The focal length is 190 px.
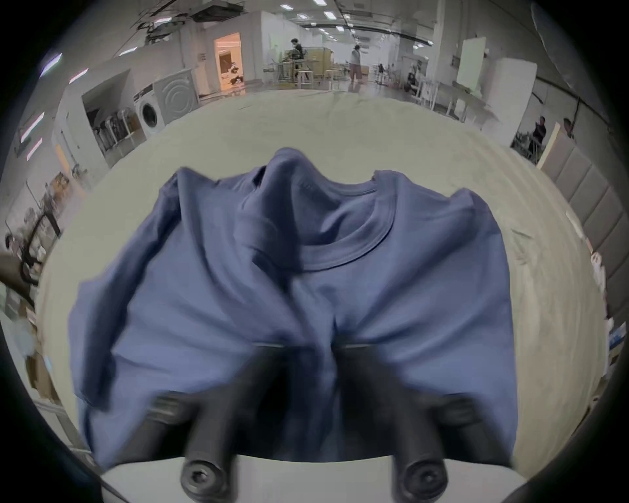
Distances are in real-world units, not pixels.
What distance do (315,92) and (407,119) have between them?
0.39 meters

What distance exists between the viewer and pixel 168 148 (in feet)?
0.91

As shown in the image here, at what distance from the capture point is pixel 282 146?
219 mm

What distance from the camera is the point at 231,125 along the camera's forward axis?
0.30m

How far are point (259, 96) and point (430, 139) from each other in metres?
0.62

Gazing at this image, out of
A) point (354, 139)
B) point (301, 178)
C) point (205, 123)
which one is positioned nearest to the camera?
point (301, 178)

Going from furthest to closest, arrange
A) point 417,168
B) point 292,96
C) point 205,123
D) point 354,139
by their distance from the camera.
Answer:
1. point 292,96
2. point 205,123
3. point 354,139
4. point 417,168

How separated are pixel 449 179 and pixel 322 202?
0.17m

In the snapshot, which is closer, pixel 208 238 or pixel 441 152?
pixel 208 238

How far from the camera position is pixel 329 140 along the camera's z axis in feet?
0.75

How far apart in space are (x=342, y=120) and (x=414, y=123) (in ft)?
0.64

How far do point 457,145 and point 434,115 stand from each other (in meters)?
0.33

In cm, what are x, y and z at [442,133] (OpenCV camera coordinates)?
(30.3, -28.3, 31.8)

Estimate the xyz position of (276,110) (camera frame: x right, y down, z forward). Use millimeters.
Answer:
(-87, -328, 344)

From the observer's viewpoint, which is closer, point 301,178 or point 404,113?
point 301,178

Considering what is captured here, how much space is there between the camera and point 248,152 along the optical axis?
0.702 feet

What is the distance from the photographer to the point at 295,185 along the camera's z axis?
16.7 cm

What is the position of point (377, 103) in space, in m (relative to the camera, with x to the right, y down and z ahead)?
(0.195, -0.465, 0.440)

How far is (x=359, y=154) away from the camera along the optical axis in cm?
20.6

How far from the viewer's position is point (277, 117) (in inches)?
12.03

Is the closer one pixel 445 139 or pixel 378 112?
pixel 445 139

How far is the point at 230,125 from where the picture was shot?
0.978 feet

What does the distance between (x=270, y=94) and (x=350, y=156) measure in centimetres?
62.0
